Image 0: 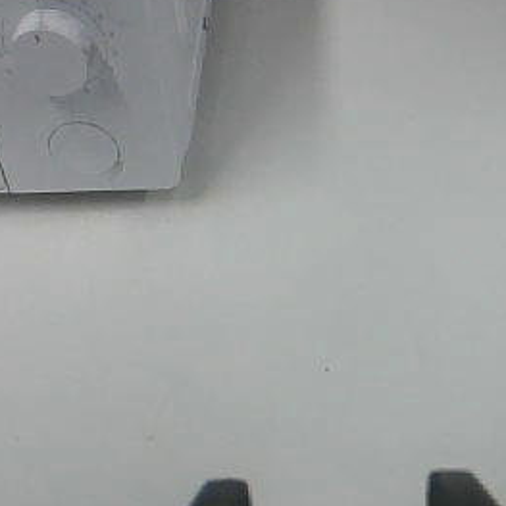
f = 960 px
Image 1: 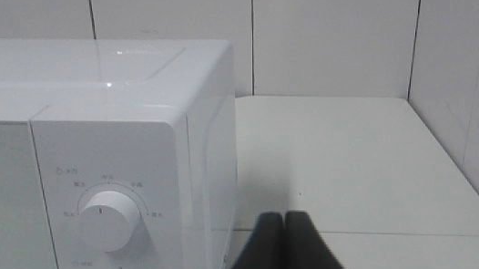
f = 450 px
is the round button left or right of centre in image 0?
left
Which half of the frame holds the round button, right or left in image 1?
left
